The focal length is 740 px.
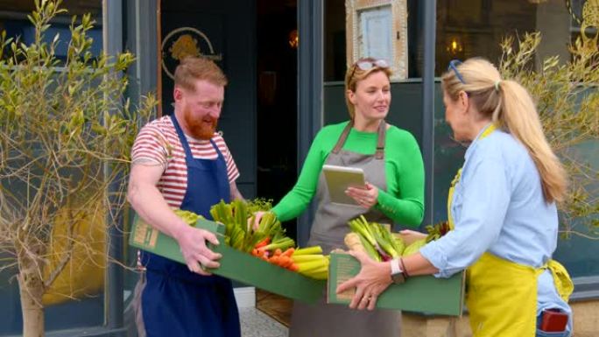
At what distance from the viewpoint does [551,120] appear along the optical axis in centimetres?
451

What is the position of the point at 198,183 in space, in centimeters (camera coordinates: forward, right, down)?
(278, -38, 6)

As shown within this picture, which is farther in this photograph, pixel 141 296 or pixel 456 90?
pixel 141 296

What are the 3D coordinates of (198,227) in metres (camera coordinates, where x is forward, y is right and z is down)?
(2.50, -0.34, 0.20)

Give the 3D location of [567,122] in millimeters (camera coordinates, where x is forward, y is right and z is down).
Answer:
(4535, 1643, -285)

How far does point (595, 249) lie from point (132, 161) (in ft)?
14.0

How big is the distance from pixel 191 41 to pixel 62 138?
3.15 m

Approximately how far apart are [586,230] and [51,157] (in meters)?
4.16

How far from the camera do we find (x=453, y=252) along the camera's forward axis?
7.25ft

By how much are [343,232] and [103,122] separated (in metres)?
1.23

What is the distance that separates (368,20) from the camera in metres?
5.05

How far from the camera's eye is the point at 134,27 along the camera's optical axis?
4527 millimetres

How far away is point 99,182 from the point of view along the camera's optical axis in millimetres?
3273

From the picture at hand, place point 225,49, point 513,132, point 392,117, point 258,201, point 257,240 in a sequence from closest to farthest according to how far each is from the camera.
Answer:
point 513,132
point 257,240
point 258,201
point 392,117
point 225,49

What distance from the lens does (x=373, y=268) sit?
2.38 metres

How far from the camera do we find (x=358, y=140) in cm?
329

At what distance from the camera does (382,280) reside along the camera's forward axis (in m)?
2.38

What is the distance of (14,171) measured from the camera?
3.47m

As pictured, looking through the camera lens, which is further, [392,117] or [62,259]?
[392,117]

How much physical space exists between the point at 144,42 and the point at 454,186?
267 cm

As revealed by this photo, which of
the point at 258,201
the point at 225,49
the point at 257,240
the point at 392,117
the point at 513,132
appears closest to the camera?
the point at 513,132

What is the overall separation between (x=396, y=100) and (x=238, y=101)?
5.19 feet
